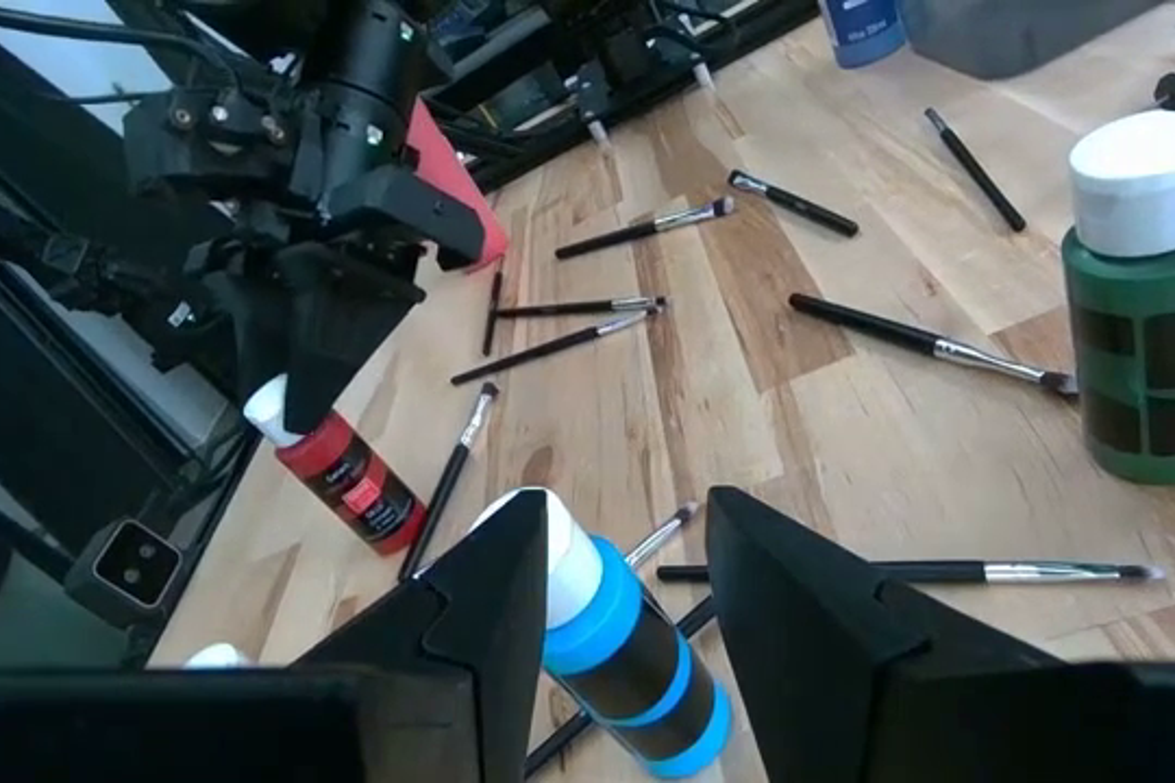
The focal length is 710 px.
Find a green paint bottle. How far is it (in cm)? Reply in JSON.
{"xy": [1154, 240], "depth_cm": 15.6}
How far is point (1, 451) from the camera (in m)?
2.258
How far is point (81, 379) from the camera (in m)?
2.270
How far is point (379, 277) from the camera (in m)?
0.300
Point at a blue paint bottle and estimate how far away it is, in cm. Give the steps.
Pixel: (623, 660)
Edge pixels: (559, 680), (658, 605)
Size in the image = √((658 - 559)² + (680 - 605)²) = 124 px
Physical size ≈ 3.1 cm
Distance = focal length · physical size / size in the image = 710 · 3.1 / 124 = 17.8 cm
